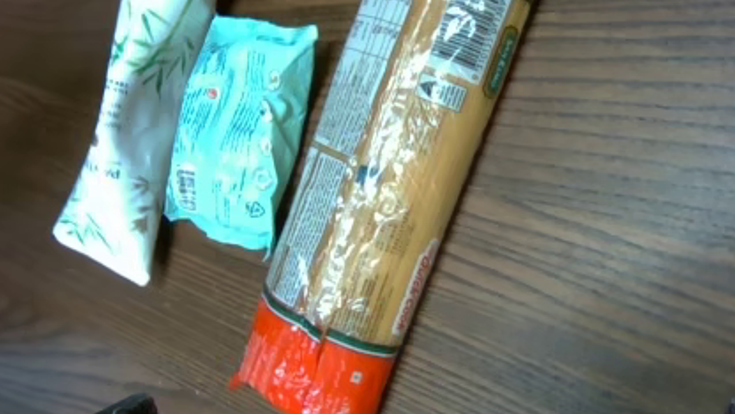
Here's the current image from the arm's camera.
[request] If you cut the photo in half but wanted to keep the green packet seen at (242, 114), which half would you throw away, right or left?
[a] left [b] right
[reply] b
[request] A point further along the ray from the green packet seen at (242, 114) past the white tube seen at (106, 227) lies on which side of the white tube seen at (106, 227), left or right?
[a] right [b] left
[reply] b
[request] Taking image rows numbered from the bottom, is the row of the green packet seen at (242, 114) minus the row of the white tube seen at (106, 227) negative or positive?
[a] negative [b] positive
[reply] b
